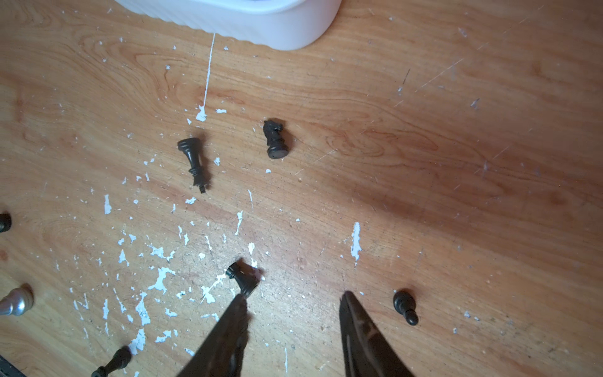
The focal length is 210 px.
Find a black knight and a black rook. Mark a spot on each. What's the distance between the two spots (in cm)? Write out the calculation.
Black knight: at (275, 139), depth ≈ 17.3 cm
Black rook: at (242, 280), depth ≈ 18.2 cm
Offset in the image plane ≈ 11.5 cm
Depth offset = 18.2 - 17.3 = 0.9 cm
Straight-line distance = √(offset in the image plane² + depth offset²) = √(11.5² + 0.9²) = 11.5 cm
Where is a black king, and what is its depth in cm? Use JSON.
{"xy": [193, 161], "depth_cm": 19.0}
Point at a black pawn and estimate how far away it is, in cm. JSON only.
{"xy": [404, 307], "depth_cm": 15.4}
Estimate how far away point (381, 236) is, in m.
0.168
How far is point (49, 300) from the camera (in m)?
0.246
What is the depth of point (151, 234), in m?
0.214
